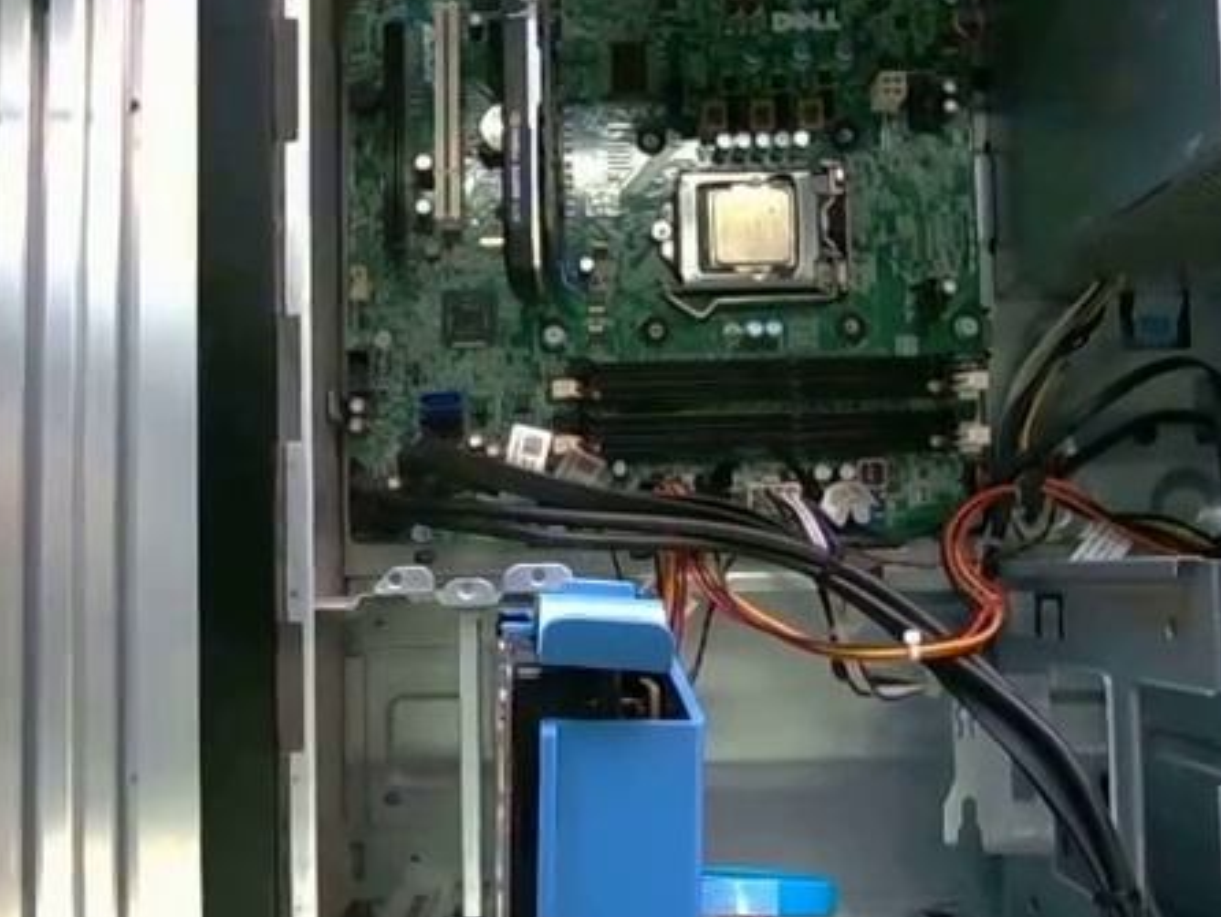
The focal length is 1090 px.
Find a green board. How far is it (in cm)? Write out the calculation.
Pixel: (773, 36)
Opposite edges: (348, 210), (974, 170)
Span in the image = √((974 - 348)² + (210 - 170)²) = 627 px
Physical span ≈ 24.1 cm
Depth = focal length · physical span / span in the image = 1090 · 24.1 / 627 = 41.9 cm
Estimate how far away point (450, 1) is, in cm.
42.2
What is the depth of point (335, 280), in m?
0.415
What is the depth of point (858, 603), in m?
0.344
